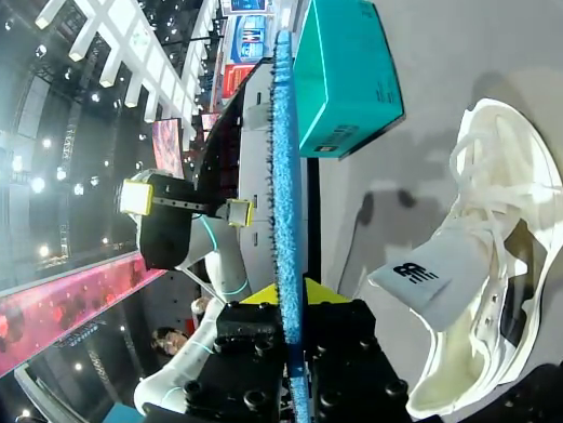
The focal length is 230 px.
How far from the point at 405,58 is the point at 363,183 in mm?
303

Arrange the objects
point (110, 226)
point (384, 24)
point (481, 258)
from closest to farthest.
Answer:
point (481, 258) < point (384, 24) < point (110, 226)

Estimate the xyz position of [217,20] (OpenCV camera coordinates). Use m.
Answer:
(-2.479, -6.865, 5.933)

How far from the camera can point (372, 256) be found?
1.568ft

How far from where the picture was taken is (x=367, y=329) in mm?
71

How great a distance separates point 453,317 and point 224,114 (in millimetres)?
2900

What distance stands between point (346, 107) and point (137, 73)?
7.524 metres

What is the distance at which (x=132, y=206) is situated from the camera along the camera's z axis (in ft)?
0.463

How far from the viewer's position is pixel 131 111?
5.217 metres

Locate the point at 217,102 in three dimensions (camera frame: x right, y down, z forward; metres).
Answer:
(-1.999, -3.300, 6.264)

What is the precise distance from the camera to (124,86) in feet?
15.512

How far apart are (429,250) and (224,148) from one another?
8.983 feet

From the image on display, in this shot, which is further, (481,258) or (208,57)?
(208,57)

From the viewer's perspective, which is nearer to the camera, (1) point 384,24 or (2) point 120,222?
(1) point 384,24

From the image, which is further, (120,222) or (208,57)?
(208,57)

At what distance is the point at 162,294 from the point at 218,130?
591.1cm

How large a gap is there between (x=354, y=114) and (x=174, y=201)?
0.301 metres

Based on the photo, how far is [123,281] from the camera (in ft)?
16.220

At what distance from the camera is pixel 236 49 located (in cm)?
594.1

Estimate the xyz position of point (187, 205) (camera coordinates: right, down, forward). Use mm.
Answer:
(-108, -6, 248)

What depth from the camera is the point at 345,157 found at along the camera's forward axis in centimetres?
62.4

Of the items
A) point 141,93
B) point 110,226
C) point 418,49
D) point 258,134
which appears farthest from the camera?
point 141,93

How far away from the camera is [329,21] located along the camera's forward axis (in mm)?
303
